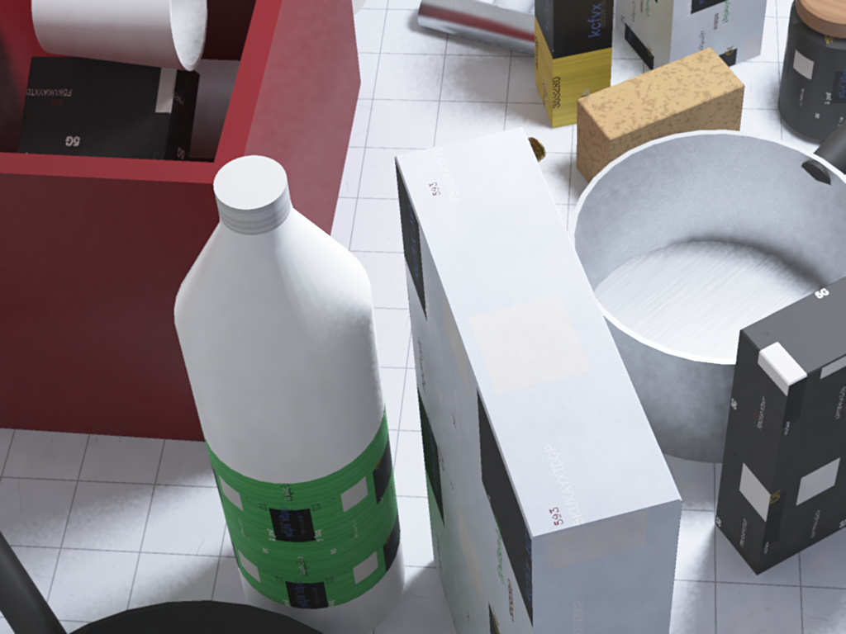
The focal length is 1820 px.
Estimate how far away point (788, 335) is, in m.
0.855
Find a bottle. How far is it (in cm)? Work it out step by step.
Pixel: (292, 407)
Edge pixels: (197, 408), (382, 385)
Size in pixels = sqrt((382 - 197)**2 + (408 - 385)**2) = 186 px
Physical size ~ 8.5 cm
Depth = focal length * physical size / size in pixels = 1820 * 8.5 / 186 = 83.2 cm
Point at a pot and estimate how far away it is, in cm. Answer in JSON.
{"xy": [705, 262], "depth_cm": 110.4}
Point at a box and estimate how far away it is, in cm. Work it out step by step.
Pixel: (107, 109)
Edge pixels: (24, 103), (194, 114)
Size in pixels = sqrt((194 - 24)**2 + (114 - 103)**2) = 170 px
Physical size ~ 10.0 cm
Depth = focal length * physical size / size in pixels = 1820 * 10.0 / 170 = 107.1 cm
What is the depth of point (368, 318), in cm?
79.7
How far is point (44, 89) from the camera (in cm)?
105.1
